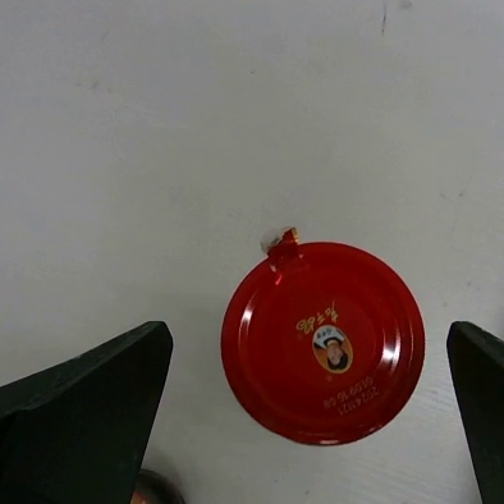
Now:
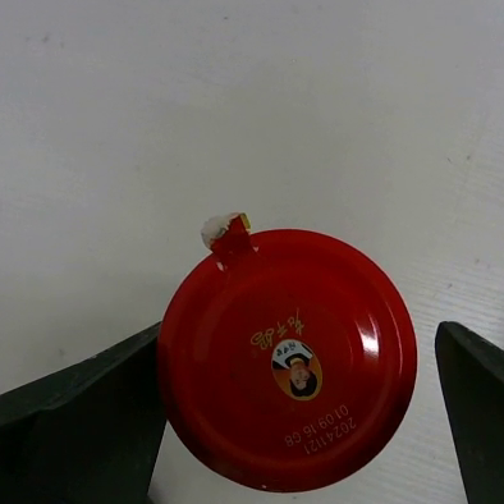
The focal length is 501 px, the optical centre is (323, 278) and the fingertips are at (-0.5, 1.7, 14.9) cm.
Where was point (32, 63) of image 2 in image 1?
[82, 105]
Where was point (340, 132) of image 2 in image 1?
[352, 170]
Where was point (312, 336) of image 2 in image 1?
[345, 324]
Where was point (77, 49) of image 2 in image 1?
[123, 94]
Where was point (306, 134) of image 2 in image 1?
[322, 171]
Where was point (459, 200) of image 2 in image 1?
[453, 230]
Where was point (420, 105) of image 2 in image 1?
[420, 150]
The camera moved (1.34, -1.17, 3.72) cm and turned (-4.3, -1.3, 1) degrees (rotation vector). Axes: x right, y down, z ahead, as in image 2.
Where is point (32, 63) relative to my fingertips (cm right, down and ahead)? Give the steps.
Match in image 1: (82, 105)
Lens distortion: small
With the camera's turn undone = (82, 105) rotated by (4.3, 1.3, -1) degrees = (86, 68)
Disparity in x = 86 - 32 = 54 px
Pixels from centre = 86 - 323 = -237 px
Depth = (focal length * move right - pixels from centre * move ahead) / disparity = (501 * 1.34 - (-237) * 3.72) / 54 = (671.34 - (-881.64)) / 54 = 1552.98 / 54 = 28.8 cm
Right of the camera: about -17.0 cm
Down from the camera: about -12.5 cm
Offset = (right, down, depth) - fingertips = (-17.0, -12.5, 28.8) - (-0.5, 1.7, 14.9) = (-16.5, -14.2, 13.9) cm
Would closing now pinch that exact spot? no
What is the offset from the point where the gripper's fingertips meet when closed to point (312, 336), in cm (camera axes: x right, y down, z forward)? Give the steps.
Match in image 1: (345, 324)
Lens distortion: small
With the camera's turn undone = (345, 324) rotated by (4.3, 1.3, -1) degrees = (357, 286)
Disparity in y = 286 - 336 = -50 px
Pixels from centre = 286 - 278 = 8 px
Depth = (focal length * move down - pixels from centre * move ahead) / disparity = (501 * (-1.17) - 8 * 3.72) / (-50) = (-586.17 - 29.76) / (-50) = -615.93 / (-50) = 12.3 cm
Right of the camera = (x - centre x) * depth / focal length = (312 - 323) * 12.3 / 501 = -0.3 cm
Down from the camera = (y - centre y) * depth / focal length = (336 - 278) * 12.3 / 501 = 1.4 cm
Offset = (right, down, depth) - fingertips = (-0.3, 1.4, 12.3) - (-0.5, 1.7, 14.9) = (0.2, -0.3, -2.6) cm
Would closing now pinch that exact spot? no
